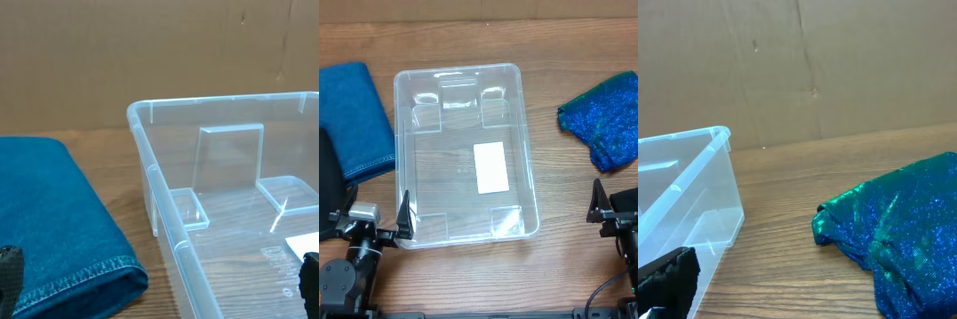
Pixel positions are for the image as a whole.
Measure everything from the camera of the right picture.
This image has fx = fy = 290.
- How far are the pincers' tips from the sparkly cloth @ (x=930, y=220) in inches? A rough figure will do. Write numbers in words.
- Nine inches
